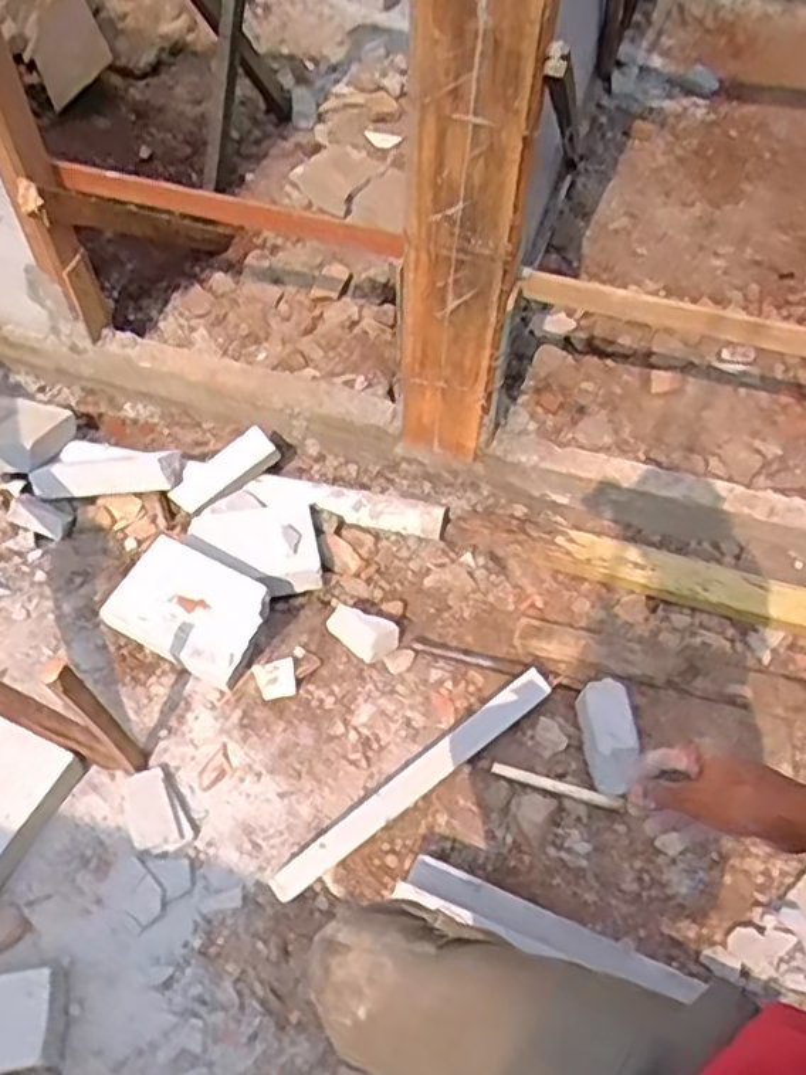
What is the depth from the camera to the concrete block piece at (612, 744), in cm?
155.0
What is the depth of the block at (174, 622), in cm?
163.7
